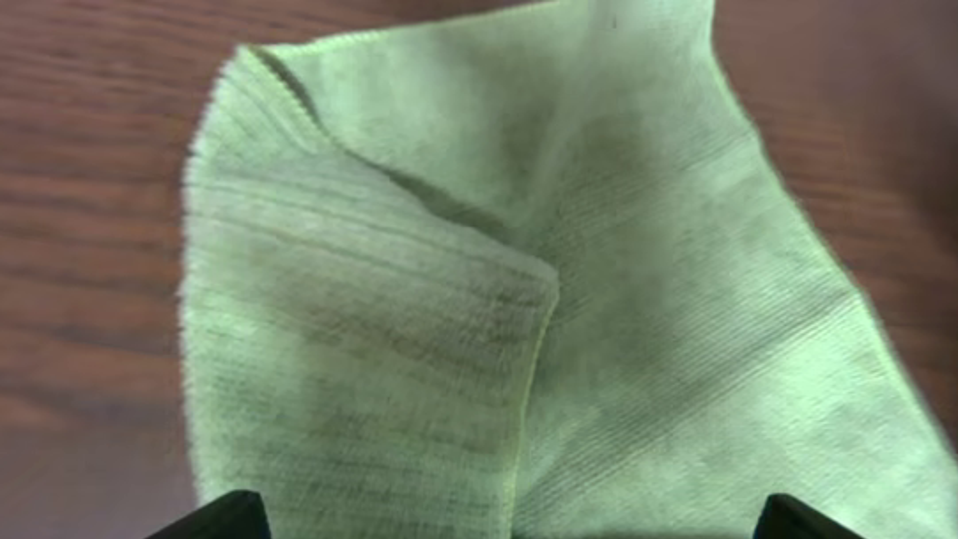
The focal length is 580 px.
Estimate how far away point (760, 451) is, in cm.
19.0
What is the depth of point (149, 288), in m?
0.164
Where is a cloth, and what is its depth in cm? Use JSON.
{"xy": [535, 348], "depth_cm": 18.2}
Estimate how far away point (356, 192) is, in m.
0.179
